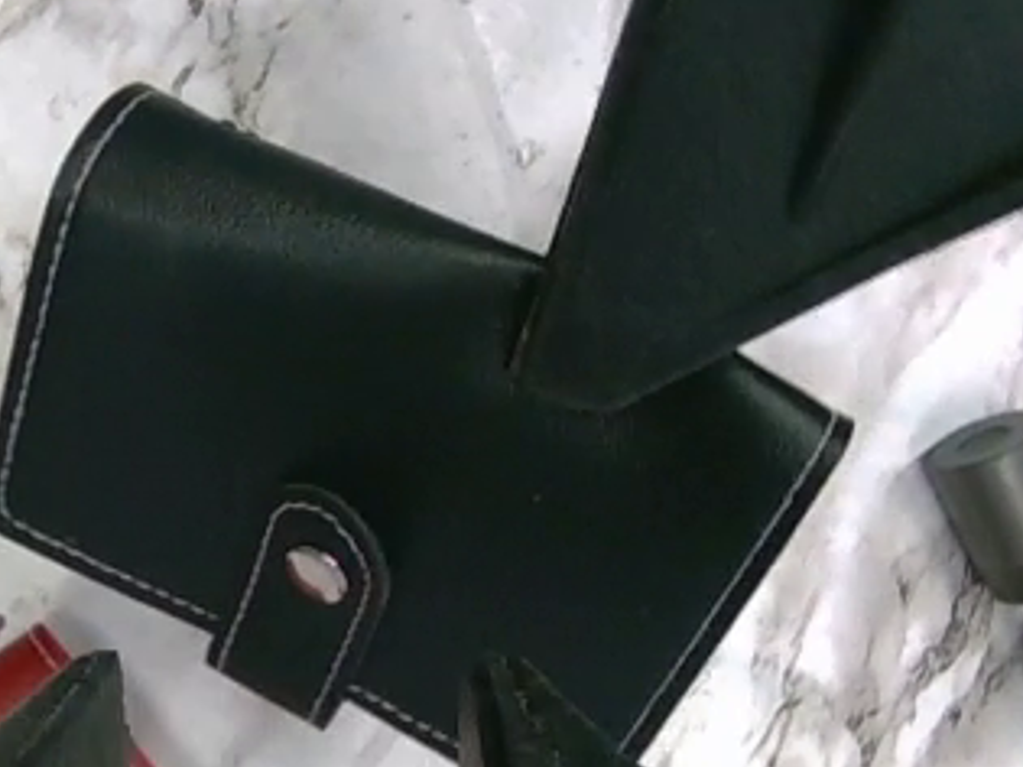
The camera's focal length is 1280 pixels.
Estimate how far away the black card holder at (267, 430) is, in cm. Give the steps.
True span: about 10.2 cm
Edge pixels: (27, 294), (720, 636)
Span in pixels = sqrt((720 - 27)^2 + (636 - 294)^2) = 773 px
Distance = focal length * true span / span in pixels = 1280 * 10.2 / 773 = 16.9 cm
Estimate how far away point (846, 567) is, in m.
0.313
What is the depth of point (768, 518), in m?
0.158
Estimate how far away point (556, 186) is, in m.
0.292
